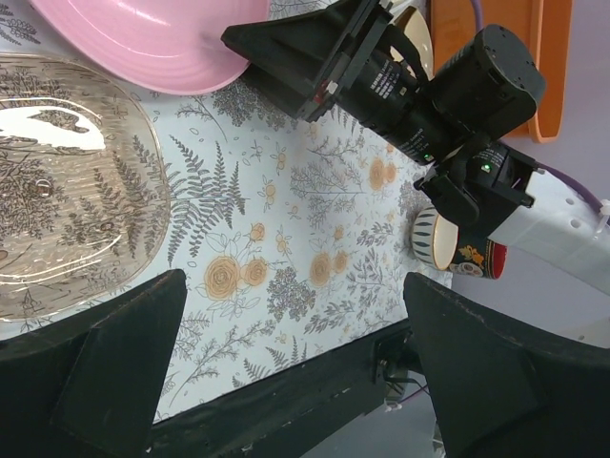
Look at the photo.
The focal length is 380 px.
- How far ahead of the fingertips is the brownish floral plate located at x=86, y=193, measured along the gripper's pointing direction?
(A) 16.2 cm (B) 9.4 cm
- (B)
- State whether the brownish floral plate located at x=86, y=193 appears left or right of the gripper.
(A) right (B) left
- (B)
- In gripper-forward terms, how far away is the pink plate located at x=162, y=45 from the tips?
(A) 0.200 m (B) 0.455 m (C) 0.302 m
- (A)
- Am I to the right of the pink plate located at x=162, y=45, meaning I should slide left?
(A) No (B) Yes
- (B)
